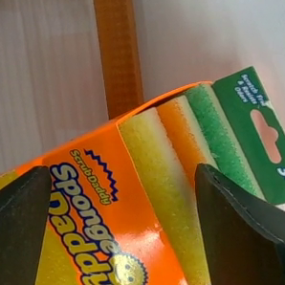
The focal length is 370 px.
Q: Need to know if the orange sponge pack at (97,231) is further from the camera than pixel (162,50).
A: No.
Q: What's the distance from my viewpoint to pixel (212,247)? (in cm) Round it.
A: Approx. 13 cm.
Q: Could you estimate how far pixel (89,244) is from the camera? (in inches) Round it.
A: Approx. 6 in.
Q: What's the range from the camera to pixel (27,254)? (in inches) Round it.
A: Approx. 5 in.
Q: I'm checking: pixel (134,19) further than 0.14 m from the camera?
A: Yes.
